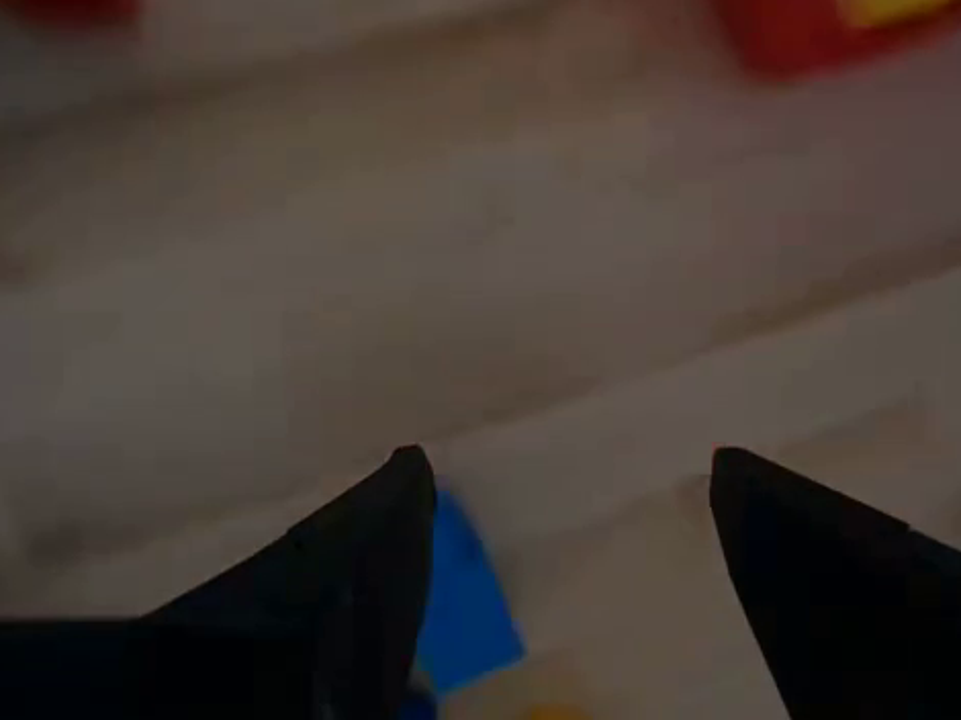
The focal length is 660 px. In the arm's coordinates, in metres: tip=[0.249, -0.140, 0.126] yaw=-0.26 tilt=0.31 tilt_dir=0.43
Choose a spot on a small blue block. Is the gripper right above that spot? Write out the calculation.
Small blue block: pixel (471, 645)
Going straight down, the gripper lands at: (460, 358)
Error right in the picture: about -0.004 m
Error up in the picture: about -0.091 m
Picture right, in the arm's axes = (cos(yaw), sin(yaw)) = (cos(-0.26), sin(-0.26)) = (0.966, -0.257)
Picture up, in the arm's axes = (-sin(yaw), cos(yaw)) = (0.257, 0.966)
Move = error right * picture right + error up * picture up = -0.004 * (0.966, -0.257) + (-0.091) * (0.257, 0.966) = (-0.027, -0.087) m
New position = tip + move = (0.249, -0.140) + (-0.027, -0.087) = (0.222, -0.227) m
Distance to move = sqrt((-0.027)^2 + (-0.087)^2) = 0.091 m
Lined up (within 0.02 m)? 0.091 >= 0.02, so no
